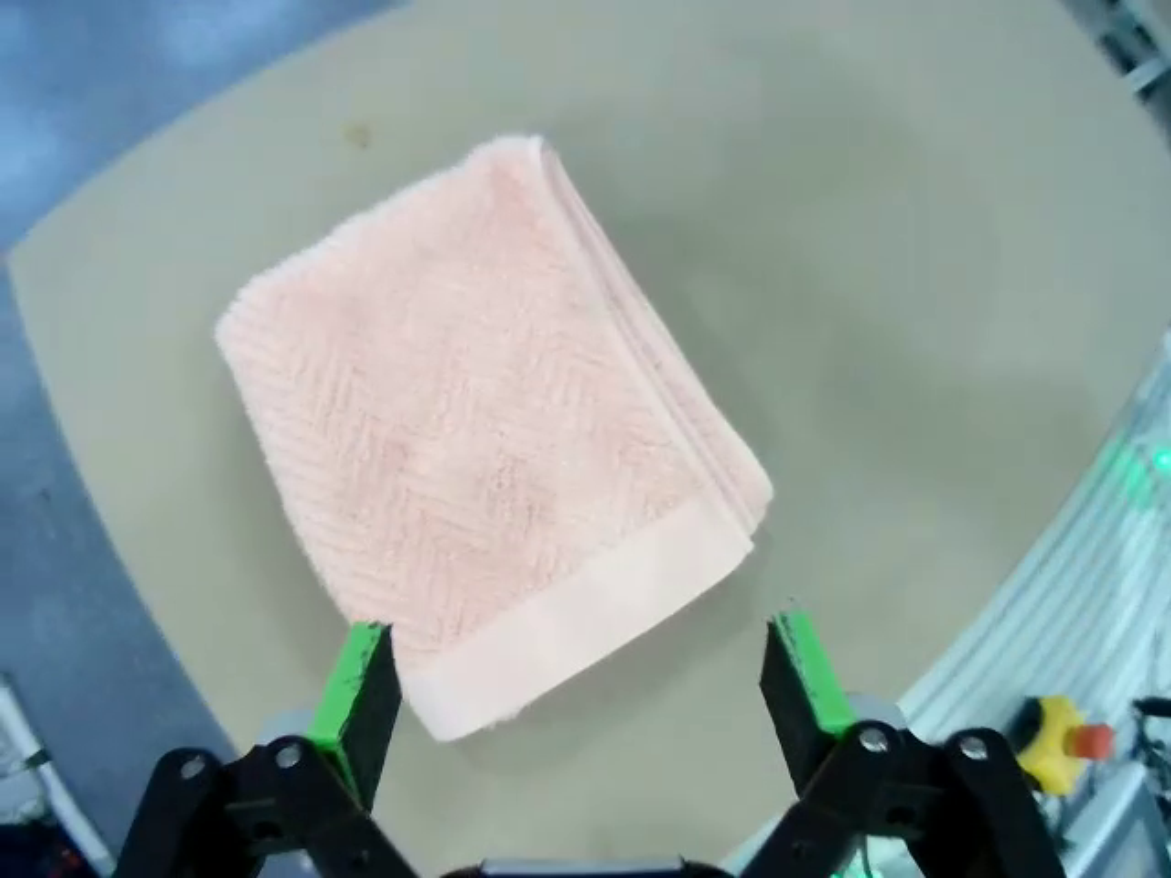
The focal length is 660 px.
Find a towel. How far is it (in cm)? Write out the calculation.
Pixel: (487, 412)
Edges: (303, 547), (659, 320)
Span in the image = sqrt((659 - 303)^2 + (547 - 320)^2) = 422 px
Real span ≈ 20.8 cm
Depth = focal length * real span / span in the image = 660 * 20.8 / 422 = 32.5 cm
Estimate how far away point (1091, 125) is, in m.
0.539
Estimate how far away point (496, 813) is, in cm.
33.1
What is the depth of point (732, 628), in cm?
37.0
